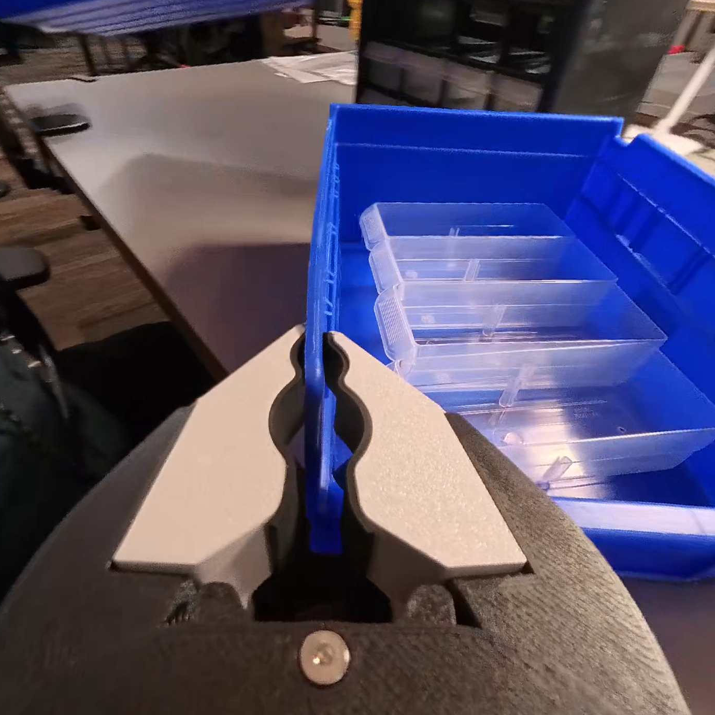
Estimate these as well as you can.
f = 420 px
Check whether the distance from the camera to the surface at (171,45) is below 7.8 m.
Yes.
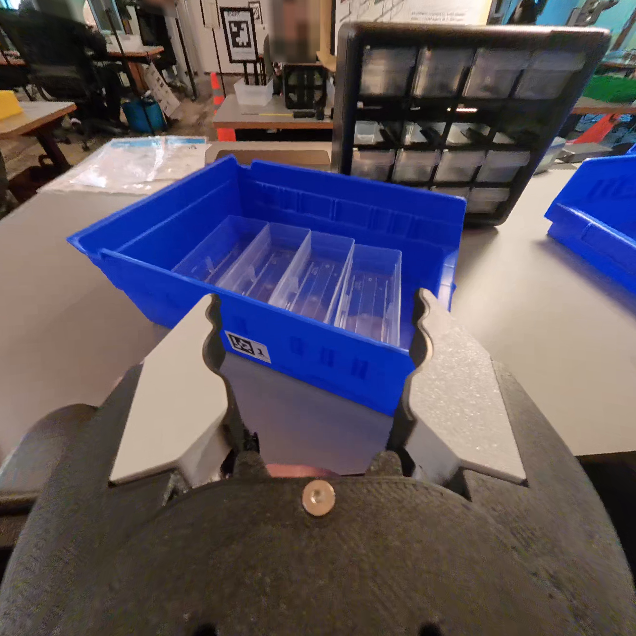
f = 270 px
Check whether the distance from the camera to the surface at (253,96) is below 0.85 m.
No.
